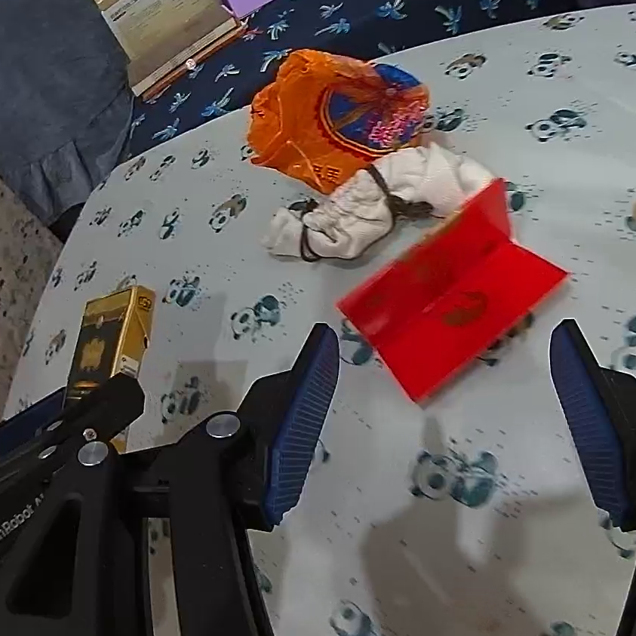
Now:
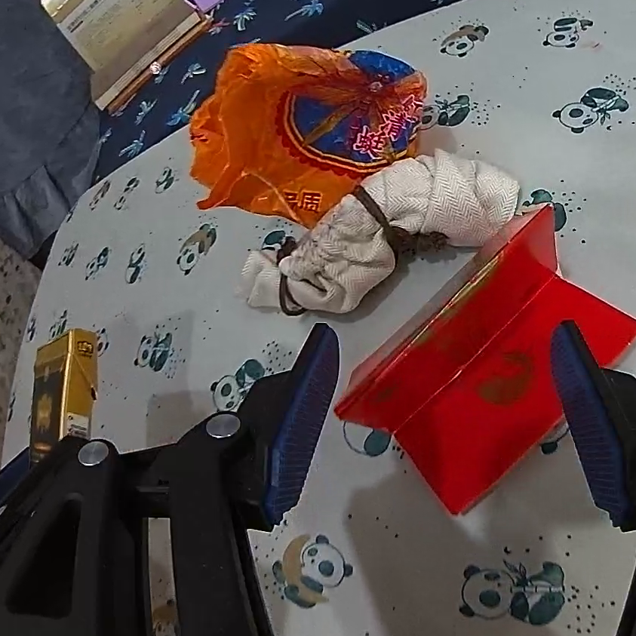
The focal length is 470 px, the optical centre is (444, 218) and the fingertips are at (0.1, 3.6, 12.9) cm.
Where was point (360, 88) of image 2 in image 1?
[379, 92]
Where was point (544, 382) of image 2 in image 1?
[492, 312]
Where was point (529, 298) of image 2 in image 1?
[488, 255]
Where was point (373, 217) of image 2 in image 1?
[378, 187]
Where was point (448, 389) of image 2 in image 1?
[420, 317]
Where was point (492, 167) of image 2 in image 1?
[473, 161]
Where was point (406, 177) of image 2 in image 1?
[406, 160]
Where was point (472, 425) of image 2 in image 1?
[436, 339]
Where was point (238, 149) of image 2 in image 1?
[287, 123]
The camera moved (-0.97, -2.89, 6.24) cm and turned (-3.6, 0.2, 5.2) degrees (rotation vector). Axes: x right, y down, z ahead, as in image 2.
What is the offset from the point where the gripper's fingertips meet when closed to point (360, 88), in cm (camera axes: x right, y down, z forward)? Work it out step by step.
In image 1: (379, 92)
Lens distortion: small
Corrected for the turn = (379, 92) rotated by (3.6, -0.2, -5.2) degrees = (363, 66)
Parallax in y = 66 - 88 = -22 px
Pixels from centre = 66 - 218 = -152 px
Depth = (focal length × move down - pixels from centre × move ahead) / parallax = (470 × (-2.89) - (-152) × 6.24) / (-22) = (-1358.3 - (-948.48)) / (-22) = -409.82 / (-22) = 18.6 cm
Right of the camera ≈ -3.5 cm
Down from the camera ≈ -5.4 cm
Offset = (right, down, depth) - fingertips = (-3.5, -5.4, 18.6) - (0.1, 3.6, 12.9) = (-3.6, -9.0, 5.7) cm
Is that point where the fingertips would close? no
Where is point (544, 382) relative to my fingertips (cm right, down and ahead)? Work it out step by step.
In image 1: (492, 312)
Lens distortion: too large to triangulate
Depth ≈ 15.2 cm
Right of the camera ≈ 3.4 cm
Down from the camera ≈ 5.7 cm
Offset = (right, down, depth) - fingertips = (3.4, 5.7, 15.2) - (0.1, 3.6, 12.9) = (3.3, 2.1, 2.3) cm
Is that point where the fingertips would close? no
